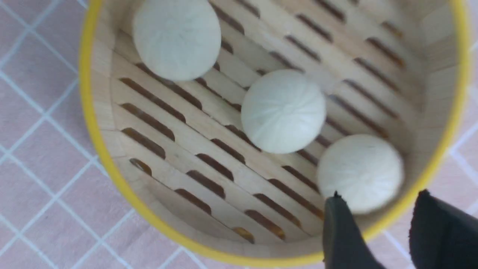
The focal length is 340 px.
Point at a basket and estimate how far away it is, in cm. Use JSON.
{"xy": [228, 196], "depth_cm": 22.8}
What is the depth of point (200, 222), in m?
0.23
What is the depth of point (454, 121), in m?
0.20
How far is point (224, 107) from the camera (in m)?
0.22
